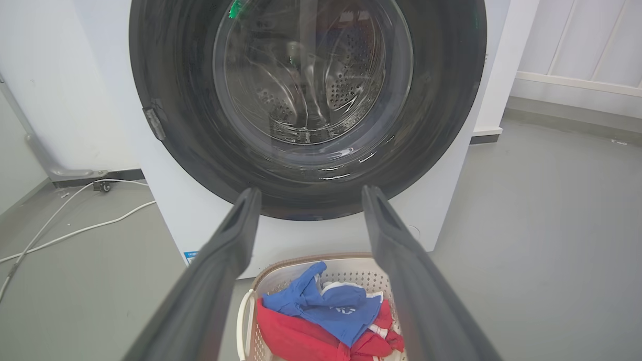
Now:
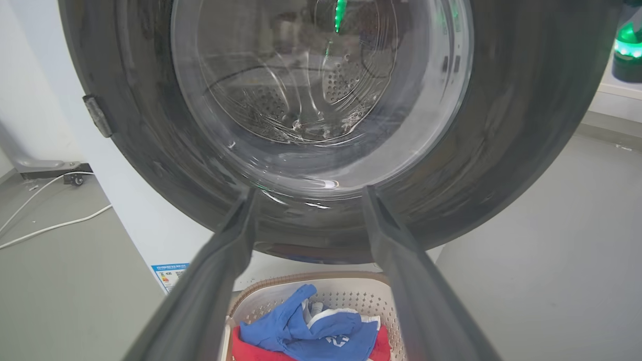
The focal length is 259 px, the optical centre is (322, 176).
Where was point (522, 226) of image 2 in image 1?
[516, 217]
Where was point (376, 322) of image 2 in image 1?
[379, 296]
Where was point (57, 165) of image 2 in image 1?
[87, 174]
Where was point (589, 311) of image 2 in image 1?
[578, 291]
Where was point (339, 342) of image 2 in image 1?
[347, 311]
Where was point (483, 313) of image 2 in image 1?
[477, 293]
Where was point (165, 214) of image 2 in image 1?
[198, 205]
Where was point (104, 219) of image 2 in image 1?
[135, 219]
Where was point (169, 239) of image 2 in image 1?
[200, 228]
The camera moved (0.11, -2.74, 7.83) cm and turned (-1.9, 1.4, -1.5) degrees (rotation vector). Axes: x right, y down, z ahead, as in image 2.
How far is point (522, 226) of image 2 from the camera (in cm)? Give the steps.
Match in image 1: (516, 217)
Lens distortion: too large to triangulate
Depth: about 76.3 cm
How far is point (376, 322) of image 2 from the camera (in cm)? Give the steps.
Match in image 1: (379, 296)
Lens distortion: small
Without the rotation = (379, 296) rotated by (1.9, -1.4, 1.5) degrees = (369, 287)
Parallax in y = 287 - 322 = -35 px
Pixels from centre = 287 - 176 = 111 px
Depth = (focal length * move down - pixels from centre * move ahead) / parallax = (259 * (-2.74) - 111 * 7.83) / (-35) = (-709.66 - 869.13) / (-35) = -1578.79 / (-35) = 45.1 cm
